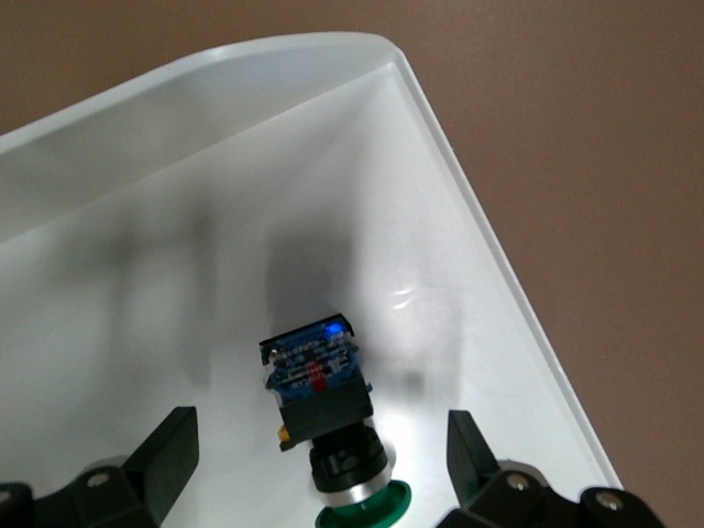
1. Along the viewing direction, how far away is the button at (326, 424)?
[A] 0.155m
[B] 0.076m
A
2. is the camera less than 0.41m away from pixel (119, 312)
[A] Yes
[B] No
A
